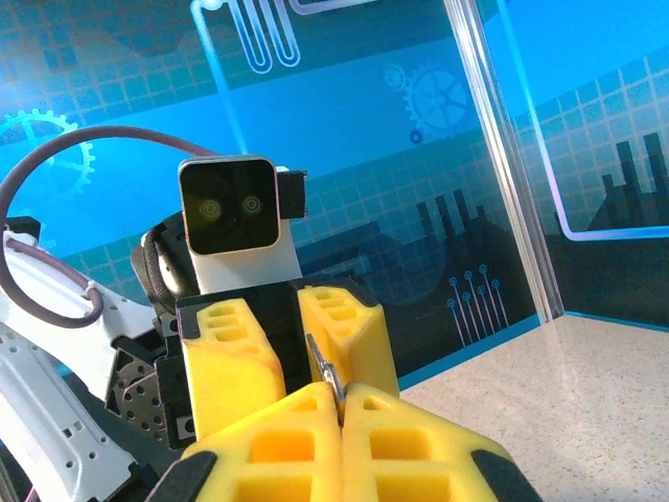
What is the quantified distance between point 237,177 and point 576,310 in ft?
2.775

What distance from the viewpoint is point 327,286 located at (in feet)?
0.583

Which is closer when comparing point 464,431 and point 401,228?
point 464,431

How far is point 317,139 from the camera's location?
0.757 m

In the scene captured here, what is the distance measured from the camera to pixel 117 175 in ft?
2.190

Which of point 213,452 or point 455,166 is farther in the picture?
point 455,166

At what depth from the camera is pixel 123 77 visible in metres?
0.676

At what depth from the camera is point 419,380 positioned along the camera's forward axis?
0.775 metres

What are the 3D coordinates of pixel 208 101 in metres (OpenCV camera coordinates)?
(-0.222, -0.266, 0.709)

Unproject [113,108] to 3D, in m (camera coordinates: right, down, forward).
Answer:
(-0.368, -0.243, 0.669)

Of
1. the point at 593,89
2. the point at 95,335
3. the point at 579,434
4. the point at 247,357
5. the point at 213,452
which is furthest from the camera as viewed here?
the point at 593,89

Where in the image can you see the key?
[323,368]

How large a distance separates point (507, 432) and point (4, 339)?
0.555 meters

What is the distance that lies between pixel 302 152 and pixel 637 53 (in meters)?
0.526

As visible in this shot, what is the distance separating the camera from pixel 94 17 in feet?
2.192

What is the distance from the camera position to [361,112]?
780 millimetres

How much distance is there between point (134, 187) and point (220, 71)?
9.89 inches

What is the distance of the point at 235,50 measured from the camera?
28.48 inches
